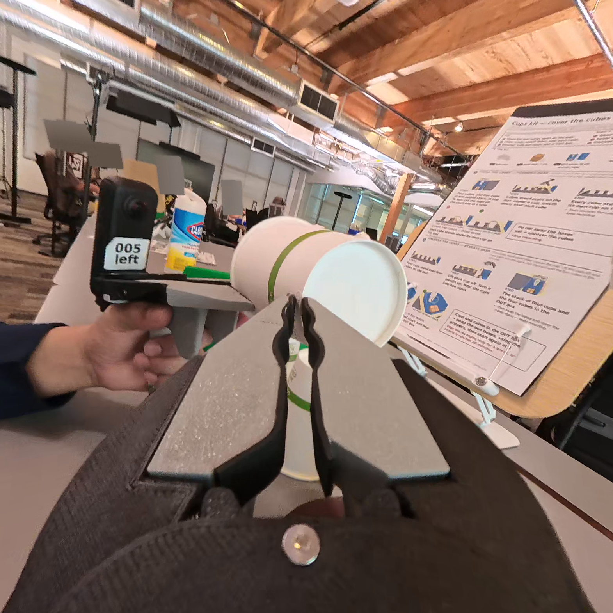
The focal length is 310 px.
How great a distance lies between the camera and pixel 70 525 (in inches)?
2.03

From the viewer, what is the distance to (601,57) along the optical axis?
3419 mm

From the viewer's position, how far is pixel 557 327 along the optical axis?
0.380m

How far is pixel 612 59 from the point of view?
106.97 inches

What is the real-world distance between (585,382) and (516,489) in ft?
1.268

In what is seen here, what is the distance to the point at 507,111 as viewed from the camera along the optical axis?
4164 mm

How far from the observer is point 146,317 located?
0.782 feet

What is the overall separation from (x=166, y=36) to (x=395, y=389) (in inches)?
204.50

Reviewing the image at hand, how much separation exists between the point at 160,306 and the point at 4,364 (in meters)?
0.169

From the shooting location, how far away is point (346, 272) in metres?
0.167

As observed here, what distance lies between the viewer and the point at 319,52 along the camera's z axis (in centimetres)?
483.7

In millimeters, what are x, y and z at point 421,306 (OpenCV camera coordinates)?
(188, 4, 517)

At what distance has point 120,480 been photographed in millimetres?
59

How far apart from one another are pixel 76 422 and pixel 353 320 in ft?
0.943

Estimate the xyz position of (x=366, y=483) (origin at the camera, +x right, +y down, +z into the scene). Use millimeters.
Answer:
(13, 38, 64)

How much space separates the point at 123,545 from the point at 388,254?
159 mm

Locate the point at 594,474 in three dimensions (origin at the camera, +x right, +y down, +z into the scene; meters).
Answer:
(0.447, 0.265, 0.479)

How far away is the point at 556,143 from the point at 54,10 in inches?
256.27
